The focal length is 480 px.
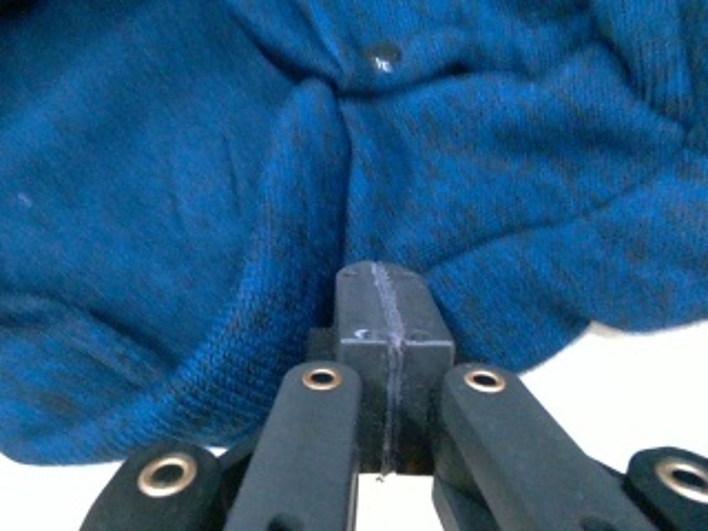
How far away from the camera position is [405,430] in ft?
0.258

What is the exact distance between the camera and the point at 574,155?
0.386 ft

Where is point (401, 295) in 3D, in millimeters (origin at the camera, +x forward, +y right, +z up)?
(90, 9, -6)

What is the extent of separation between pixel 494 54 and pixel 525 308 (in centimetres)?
8.1

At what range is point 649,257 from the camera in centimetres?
10.0

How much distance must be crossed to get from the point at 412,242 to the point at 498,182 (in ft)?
0.087

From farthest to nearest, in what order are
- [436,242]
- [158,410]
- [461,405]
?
1. [436,242]
2. [158,410]
3. [461,405]

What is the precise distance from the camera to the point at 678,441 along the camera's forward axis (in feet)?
0.356

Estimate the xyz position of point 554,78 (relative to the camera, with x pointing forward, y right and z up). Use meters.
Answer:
(0.138, 0.056, 0.053)

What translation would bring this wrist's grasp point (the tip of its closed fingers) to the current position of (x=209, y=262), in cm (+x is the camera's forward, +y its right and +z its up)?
(0.2, -3.7, 0.7)

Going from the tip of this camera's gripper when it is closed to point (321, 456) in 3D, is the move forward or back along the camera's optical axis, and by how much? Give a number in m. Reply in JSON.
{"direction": "back", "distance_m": 0.057}

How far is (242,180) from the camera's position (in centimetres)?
12.9

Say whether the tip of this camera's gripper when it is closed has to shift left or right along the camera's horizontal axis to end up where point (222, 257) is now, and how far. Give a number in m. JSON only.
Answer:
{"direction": "left", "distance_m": 0.034}

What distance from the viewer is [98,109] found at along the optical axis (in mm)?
146

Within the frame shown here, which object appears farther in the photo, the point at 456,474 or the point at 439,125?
the point at 439,125

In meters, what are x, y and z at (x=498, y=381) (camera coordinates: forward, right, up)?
(0.071, 0.021, -0.017)

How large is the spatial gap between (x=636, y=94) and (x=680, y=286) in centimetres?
6.3

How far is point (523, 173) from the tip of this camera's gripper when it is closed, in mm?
48

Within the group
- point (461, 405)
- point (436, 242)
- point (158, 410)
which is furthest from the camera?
point (436, 242)

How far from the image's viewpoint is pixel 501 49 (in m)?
0.141

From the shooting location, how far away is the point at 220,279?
0.111 metres

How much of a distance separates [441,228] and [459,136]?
28 millimetres

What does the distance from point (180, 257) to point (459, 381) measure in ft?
0.250

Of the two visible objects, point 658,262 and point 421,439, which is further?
point 658,262

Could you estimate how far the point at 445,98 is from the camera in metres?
0.125

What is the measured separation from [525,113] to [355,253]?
0.053 metres

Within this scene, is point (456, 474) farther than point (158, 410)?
No
